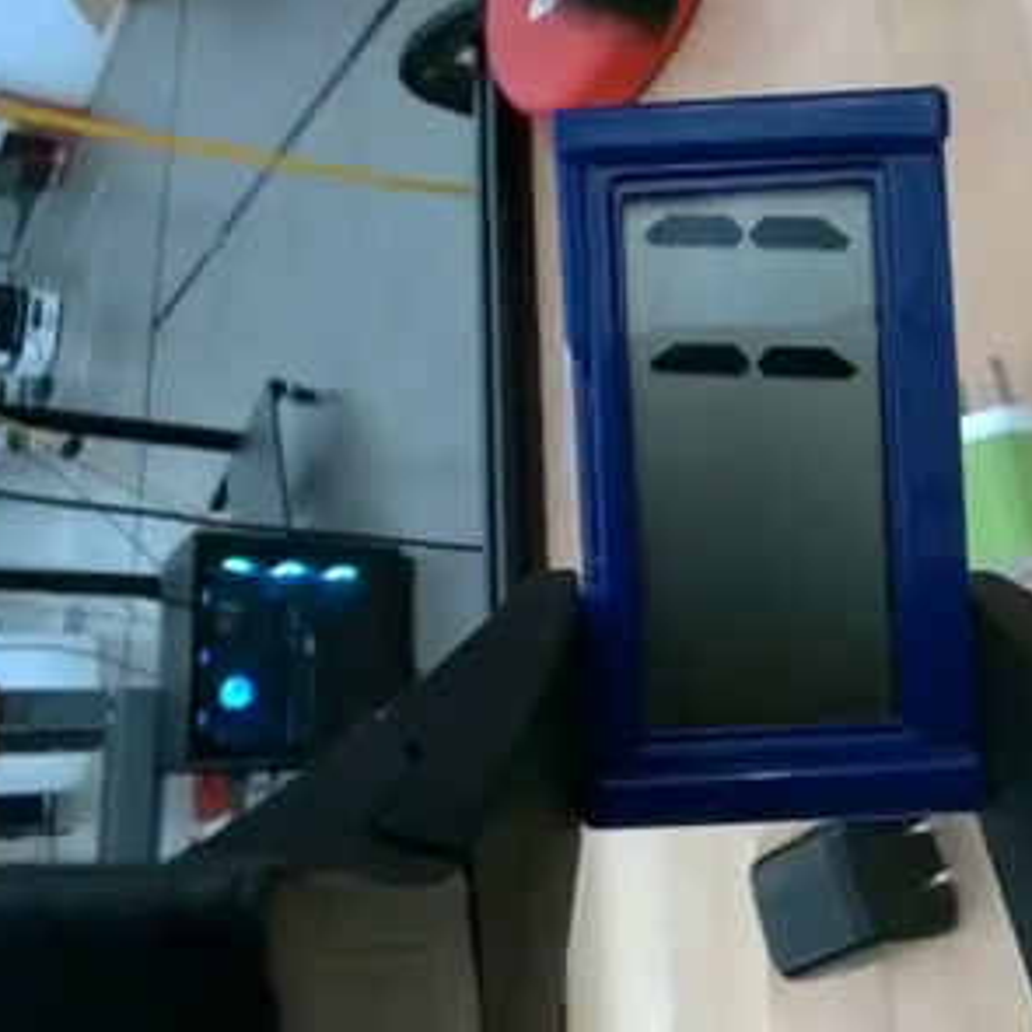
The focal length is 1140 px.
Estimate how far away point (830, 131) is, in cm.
9.6
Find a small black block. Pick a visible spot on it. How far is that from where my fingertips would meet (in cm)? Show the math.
Where the fingertips would meet: at (765, 612), depth ≈ 11.0 cm
Small black block: at (851, 893), depth ≈ 26.7 cm
Forward = object depth - fingertip depth = 26.7 - 11.0 = 15.7 cm
Right of the fingertips ≈ 3.5 cm
Down from the fingertips ≈ 9.4 cm
Straight-line distance = √(forward² + right² + down²) = √(15.7² + 3.5² + 9.4²) = 18.6 cm
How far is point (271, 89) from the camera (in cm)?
377.6
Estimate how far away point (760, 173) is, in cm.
9.7
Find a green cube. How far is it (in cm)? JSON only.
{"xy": [1019, 488], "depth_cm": 25.2}
